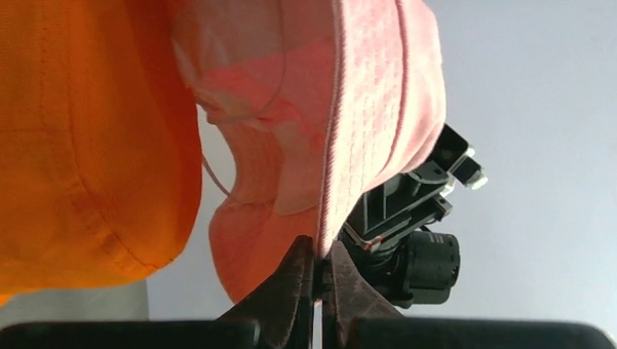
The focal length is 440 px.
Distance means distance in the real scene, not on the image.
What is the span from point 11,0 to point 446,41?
0.785 meters

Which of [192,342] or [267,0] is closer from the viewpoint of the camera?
[192,342]

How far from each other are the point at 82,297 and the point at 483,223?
675 millimetres

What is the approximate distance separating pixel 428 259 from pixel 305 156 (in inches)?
11.77

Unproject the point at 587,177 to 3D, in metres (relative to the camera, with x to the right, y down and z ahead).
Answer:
(0.527, 0.005, 0.816)

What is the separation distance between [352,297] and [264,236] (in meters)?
0.087

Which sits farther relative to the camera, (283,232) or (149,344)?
(283,232)

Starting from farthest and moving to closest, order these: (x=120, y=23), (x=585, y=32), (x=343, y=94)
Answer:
1. (x=585, y=32)
2. (x=120, y=23)
3. (x=343, y=94)

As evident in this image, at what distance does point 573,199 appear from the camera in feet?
2.688

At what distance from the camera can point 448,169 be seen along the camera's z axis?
1.313 feet

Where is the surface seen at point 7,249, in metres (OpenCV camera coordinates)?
(-0.090, 0.023, 0.134)

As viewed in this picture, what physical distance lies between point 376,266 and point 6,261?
1.094 ft

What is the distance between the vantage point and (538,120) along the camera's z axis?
2.666 feet

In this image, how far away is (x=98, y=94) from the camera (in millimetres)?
137

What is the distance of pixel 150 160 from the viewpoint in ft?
0.500

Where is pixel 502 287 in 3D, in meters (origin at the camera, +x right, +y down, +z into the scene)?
(0.374, 0.218, 0.830)

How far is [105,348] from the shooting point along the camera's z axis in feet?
0.107

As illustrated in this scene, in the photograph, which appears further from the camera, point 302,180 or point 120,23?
point 302,180

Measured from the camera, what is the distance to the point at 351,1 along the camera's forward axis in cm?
11.5

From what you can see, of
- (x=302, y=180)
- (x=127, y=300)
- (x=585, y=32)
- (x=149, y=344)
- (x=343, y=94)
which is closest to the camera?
(x=149, y=344)

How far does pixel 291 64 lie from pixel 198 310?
753 millimetres

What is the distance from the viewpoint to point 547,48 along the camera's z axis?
0.803 meters

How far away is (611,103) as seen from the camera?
0.806 meters
